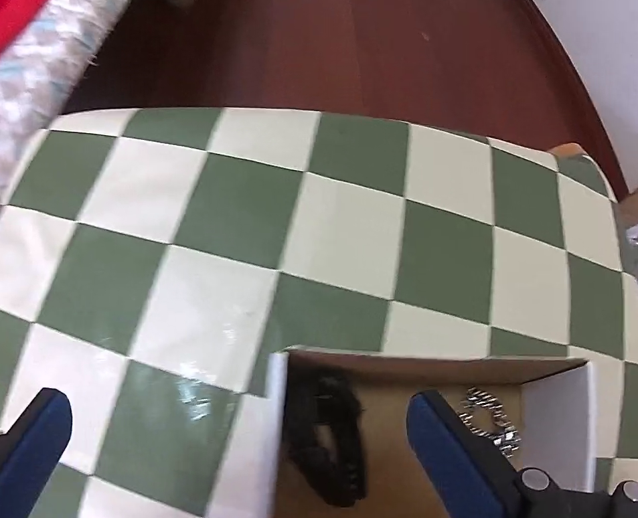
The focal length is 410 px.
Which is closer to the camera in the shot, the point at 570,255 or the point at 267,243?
the point at 267,243

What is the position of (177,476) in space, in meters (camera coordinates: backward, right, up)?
(-0.207, -0.079, -0.129)

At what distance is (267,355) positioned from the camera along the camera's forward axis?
0.801ft

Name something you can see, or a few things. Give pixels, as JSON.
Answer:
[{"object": "black band", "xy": [331, 440]}]

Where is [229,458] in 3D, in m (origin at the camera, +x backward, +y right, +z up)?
(-0.216, -0.049, -0.117)

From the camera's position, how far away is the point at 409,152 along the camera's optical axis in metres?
0.32

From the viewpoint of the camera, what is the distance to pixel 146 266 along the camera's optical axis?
255mm

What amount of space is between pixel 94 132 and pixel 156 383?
0.21 meters

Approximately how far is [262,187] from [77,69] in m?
0.30

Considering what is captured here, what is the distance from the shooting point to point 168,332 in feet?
0.79

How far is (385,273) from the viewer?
0.907 feet

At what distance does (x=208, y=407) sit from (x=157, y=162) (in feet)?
0.60

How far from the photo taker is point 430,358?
7.18 inches

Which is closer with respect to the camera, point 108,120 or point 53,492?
point 53,492

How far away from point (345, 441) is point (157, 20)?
4.073 ft

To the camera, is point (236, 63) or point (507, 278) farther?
point (236, 63)

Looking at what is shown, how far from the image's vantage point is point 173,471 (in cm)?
20.8

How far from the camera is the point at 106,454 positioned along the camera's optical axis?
20.4 cm
